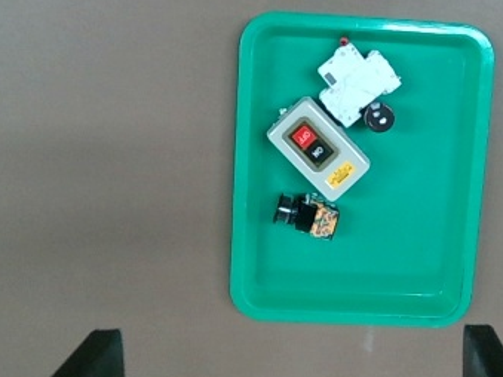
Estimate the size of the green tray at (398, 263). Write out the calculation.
True size ~ 32.8 cm
Opposite edges: (350, 322), (368, 18)
Size in the image = sqrt((368 - 350)**2 + (322 - 18)**2) = 305 px
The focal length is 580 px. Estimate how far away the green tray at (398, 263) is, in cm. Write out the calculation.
Depth = focal length * true size / size in the image = 580 * 32.8 / 305 = 62.4 cm
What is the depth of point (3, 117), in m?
0.60
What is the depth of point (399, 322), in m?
0.63
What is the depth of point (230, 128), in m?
0.62
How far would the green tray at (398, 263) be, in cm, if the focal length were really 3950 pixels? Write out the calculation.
Depth = focal length * true size / size in the image = 3950 * 32.8 / 305 = 424.8 cm
